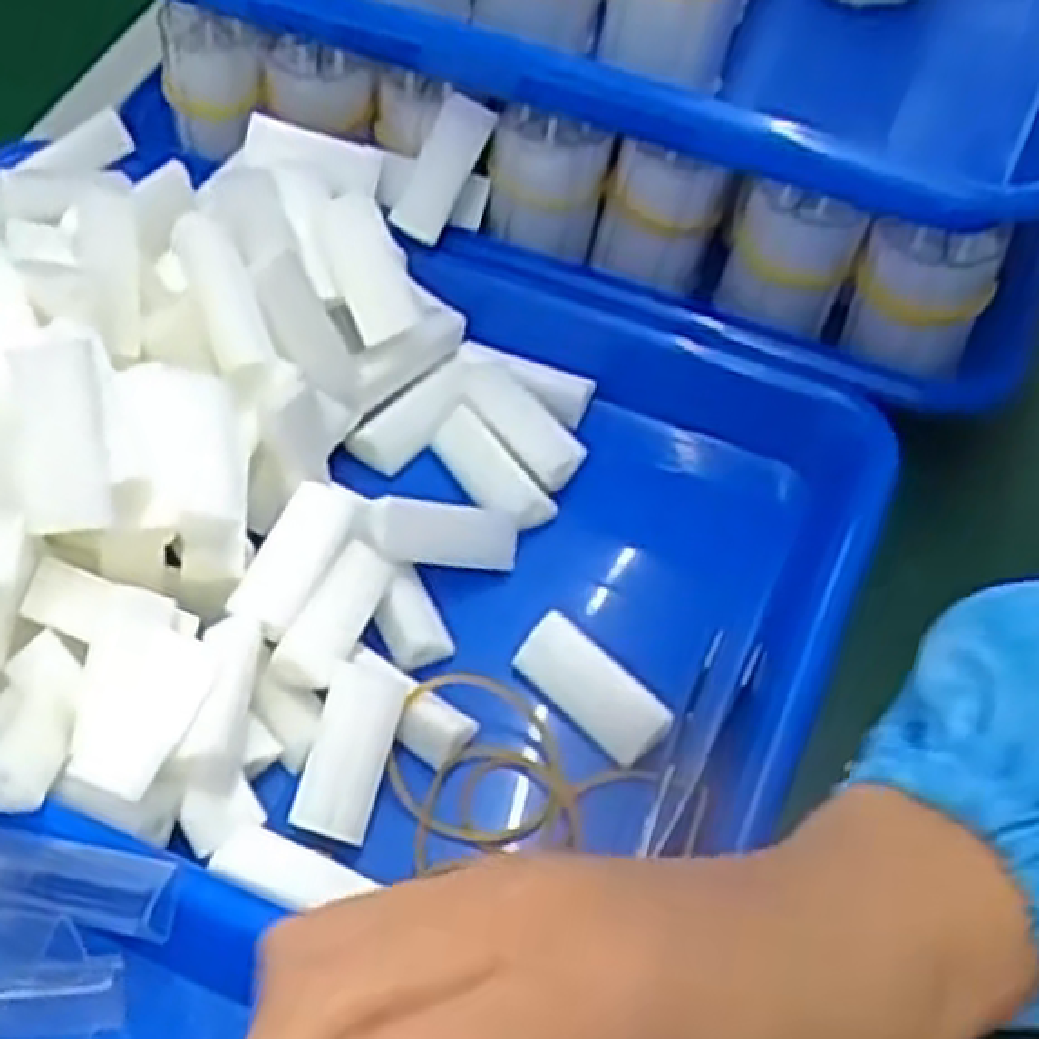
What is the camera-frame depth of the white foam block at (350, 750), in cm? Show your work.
Edges: (377, 658), (321, 839)
Actual size parallel to the image plane ≈ 5.0 cm
Size in the image = sqrt((377 - 321)^2 + (839 - 658)^2) = 189 px
Focal length ≈ 1330 px
Depth = focal length * actual size / size in the image = 1330 * 5.0 / 189 = 35.2 cm
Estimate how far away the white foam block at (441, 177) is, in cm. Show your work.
Edges: (475, 100), (410, 239)
Actual size parallel to the image plane ≈ 5.2 cm
Size in the image = sqrt((475 - 410)^2 + (239 - 100)^2) = 153 px
Depth = focal length * actual size / size in the image = 1330 * 5.2 / 153 = 45.2 cm
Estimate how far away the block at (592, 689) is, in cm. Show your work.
Edges: (529, 633), (655, 748)
Actual size parallel to the image plane ≈ 4.8 cm
Size in the image = sqrt((655 - 529)^2 + (748 - 633)^2) = 171 px
Depth = focal length * actual size / size in the image = 1330 * 4.8 / 171 = 37.3 cm
